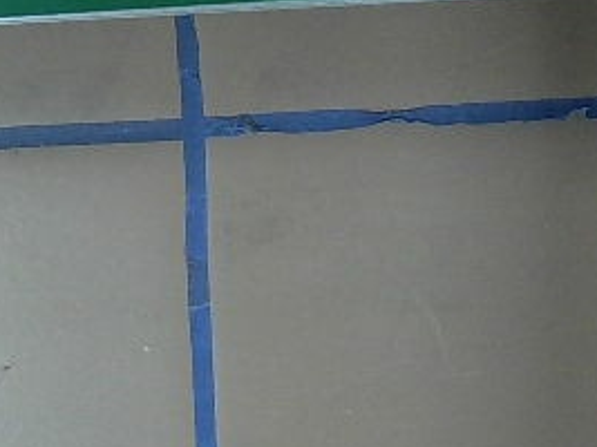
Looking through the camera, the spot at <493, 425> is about 55cm away.
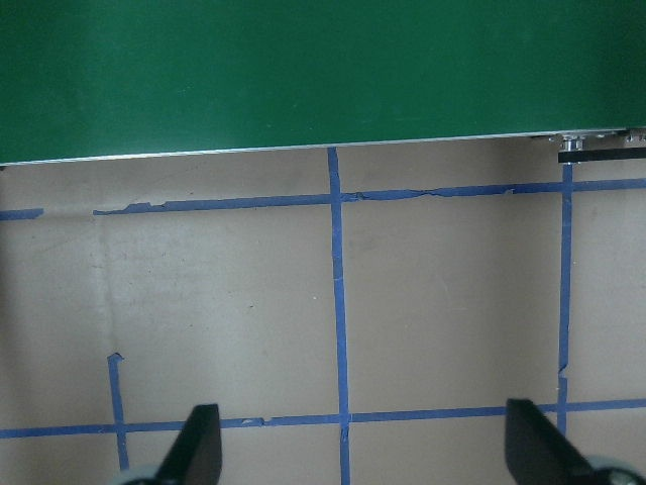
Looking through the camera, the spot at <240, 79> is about 40cm away.
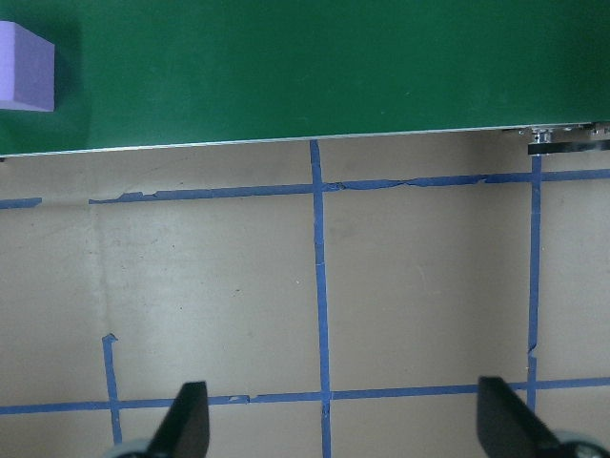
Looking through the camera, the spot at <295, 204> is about 51cm away.
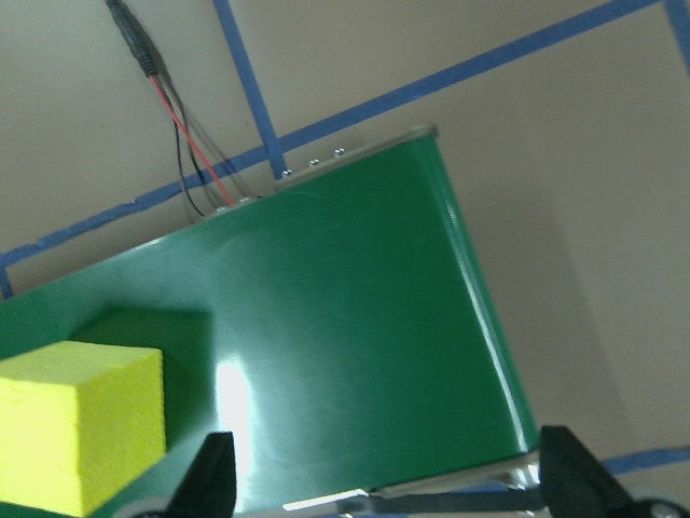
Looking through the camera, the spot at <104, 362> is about 25cm away.
